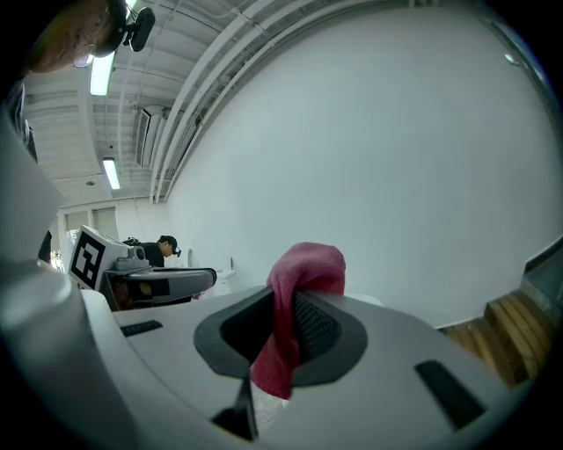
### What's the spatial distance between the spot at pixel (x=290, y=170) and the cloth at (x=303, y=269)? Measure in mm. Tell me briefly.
Just about 835mm.

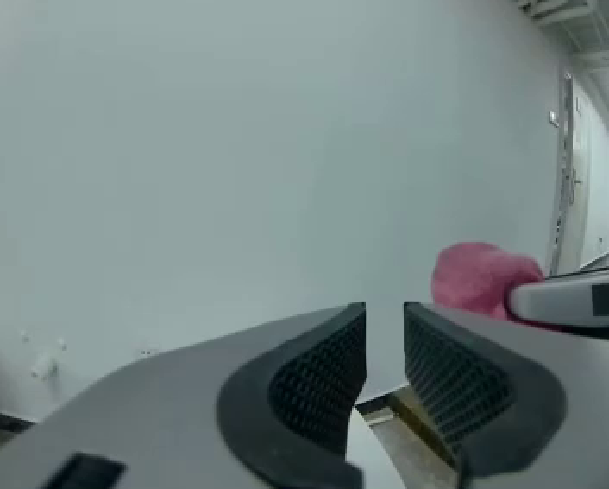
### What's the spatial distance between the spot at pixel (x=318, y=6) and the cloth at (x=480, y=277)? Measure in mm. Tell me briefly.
Just about 931mm.

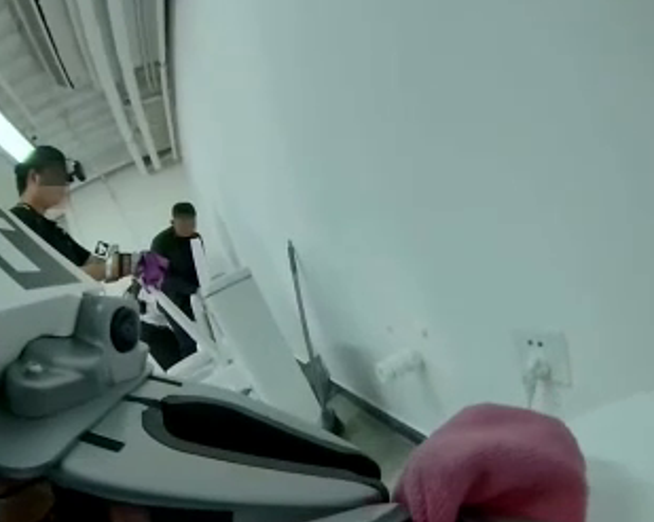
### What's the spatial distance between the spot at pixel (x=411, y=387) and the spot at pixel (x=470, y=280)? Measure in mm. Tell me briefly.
Just about 434mm.

